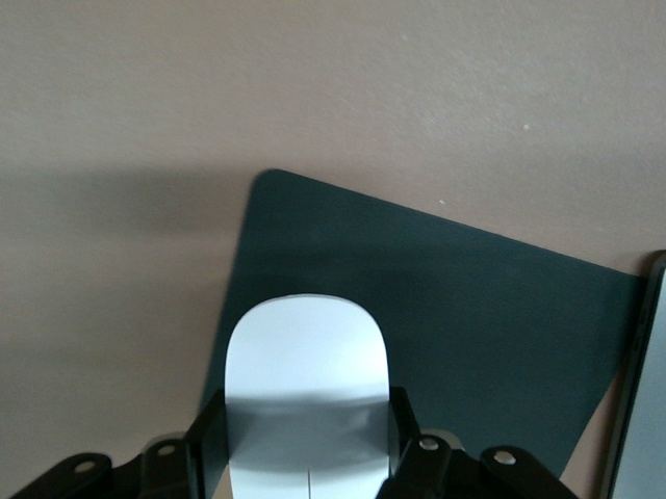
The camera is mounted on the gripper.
point 264,326 distance from lens (meters)	0.14
depth gap point 621,466 vs point 403,390 (meters)	0.07
est. distance point 621,466 to point 403,390 (meters)	0.16
